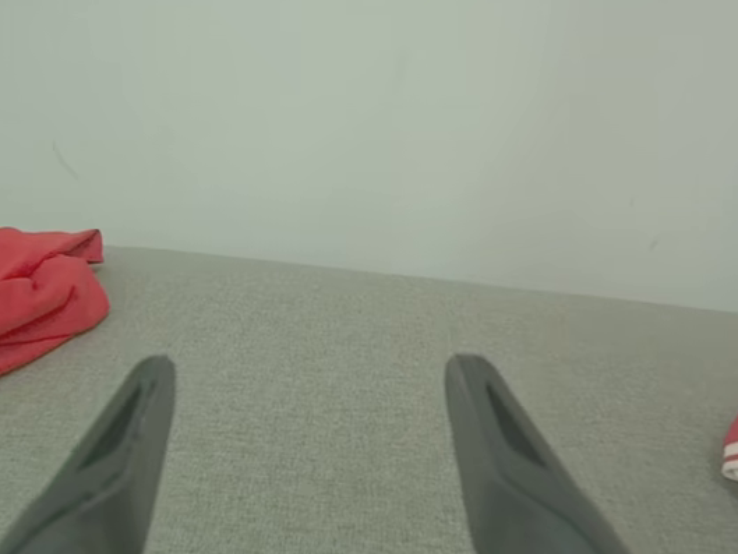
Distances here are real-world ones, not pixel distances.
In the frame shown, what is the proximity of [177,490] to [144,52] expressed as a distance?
46.7 cm

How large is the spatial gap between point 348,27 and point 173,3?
5.99 inches

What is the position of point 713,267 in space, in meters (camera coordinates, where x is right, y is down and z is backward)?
(0.333, -0.008, -0.684)

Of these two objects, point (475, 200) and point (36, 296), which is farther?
point (475, 200)

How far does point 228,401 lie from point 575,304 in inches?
10.67

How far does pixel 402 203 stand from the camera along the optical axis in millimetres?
655

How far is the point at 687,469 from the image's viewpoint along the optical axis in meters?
0.308

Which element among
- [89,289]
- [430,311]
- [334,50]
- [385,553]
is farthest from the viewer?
[334,50]

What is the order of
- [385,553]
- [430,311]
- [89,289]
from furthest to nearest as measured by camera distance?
[430,311] > [89,289] > [385,553]

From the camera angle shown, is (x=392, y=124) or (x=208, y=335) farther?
(x=392, y=124)

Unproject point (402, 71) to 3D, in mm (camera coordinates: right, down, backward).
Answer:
(28, -179, -617)

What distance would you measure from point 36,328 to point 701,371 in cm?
37.3

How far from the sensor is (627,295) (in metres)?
0.691

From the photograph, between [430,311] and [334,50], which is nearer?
[430,311]

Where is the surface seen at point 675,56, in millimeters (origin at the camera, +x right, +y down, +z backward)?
(261, -187, -619)

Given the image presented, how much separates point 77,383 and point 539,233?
0.475 metres

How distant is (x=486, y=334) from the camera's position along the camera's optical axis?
0.412m

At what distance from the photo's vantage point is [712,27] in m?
0.612

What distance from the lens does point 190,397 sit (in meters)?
0.316

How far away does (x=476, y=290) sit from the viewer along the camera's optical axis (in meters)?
0.482

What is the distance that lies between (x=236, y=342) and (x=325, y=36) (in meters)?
0.342

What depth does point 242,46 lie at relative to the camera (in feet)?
1.989

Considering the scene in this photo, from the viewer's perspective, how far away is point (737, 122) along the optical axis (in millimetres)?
638
